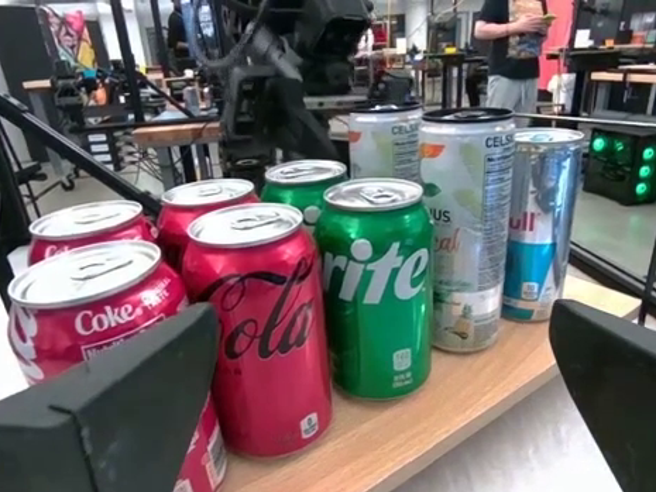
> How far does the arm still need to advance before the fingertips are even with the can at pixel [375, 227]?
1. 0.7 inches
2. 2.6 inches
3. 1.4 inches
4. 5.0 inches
4
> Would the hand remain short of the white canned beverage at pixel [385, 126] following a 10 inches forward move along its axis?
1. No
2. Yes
1
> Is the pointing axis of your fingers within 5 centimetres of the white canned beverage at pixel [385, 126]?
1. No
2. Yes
2
